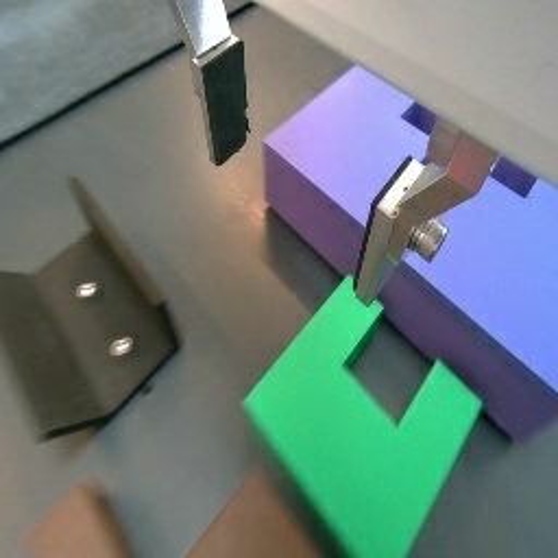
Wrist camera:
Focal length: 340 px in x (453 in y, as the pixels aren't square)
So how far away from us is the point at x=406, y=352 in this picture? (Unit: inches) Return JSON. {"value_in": 9.6}
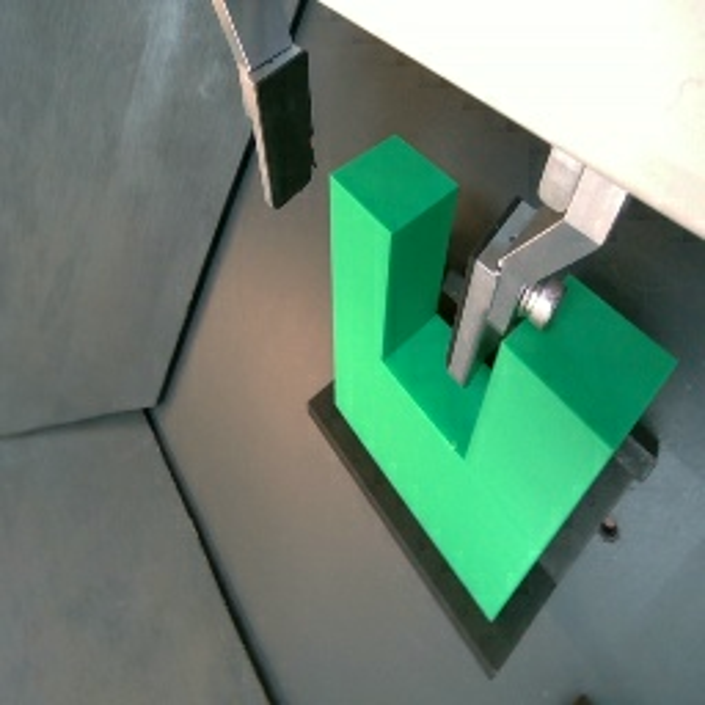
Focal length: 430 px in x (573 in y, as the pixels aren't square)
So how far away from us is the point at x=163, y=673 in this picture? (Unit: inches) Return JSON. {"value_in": 11.1}
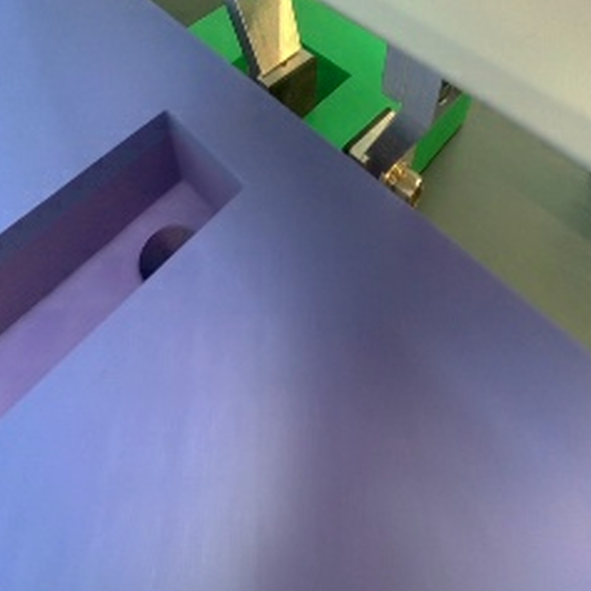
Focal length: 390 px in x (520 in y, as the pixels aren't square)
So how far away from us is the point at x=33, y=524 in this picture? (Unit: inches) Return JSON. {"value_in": 2.5}
